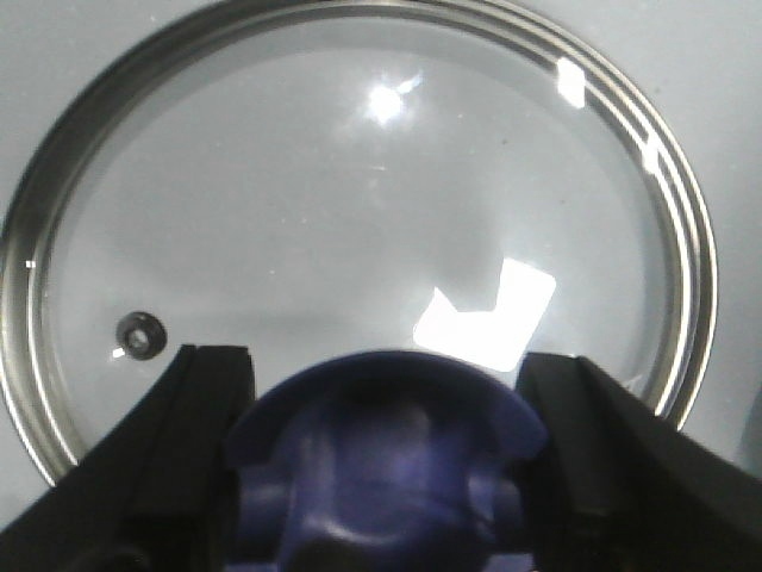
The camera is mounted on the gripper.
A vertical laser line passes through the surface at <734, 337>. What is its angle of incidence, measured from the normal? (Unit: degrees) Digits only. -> 0
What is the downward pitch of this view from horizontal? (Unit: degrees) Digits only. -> 65
